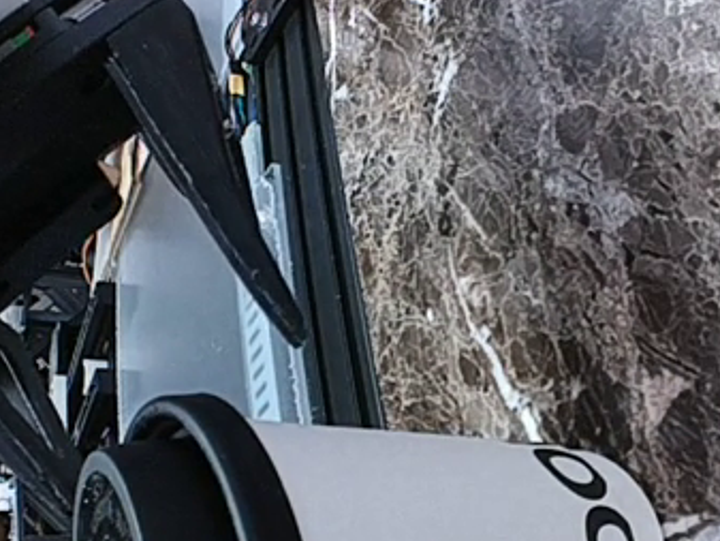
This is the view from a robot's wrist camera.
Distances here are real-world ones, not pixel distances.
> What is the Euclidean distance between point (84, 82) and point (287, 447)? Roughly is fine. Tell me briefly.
Roughly 10 cm in a straight line.
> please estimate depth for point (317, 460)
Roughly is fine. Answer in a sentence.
Point (317, 460) sits about 12 cm away.
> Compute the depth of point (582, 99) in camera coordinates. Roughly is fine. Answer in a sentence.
It's 21 cm away.
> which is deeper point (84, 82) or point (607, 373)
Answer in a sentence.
It would be point (607, 373).
